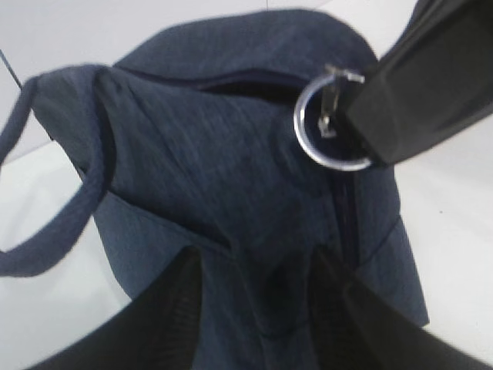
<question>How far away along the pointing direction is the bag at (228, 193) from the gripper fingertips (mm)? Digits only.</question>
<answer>8</answer>
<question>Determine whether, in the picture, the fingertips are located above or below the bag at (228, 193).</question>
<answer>below</answer>
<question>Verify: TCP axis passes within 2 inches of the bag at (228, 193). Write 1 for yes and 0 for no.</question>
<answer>1</answer>
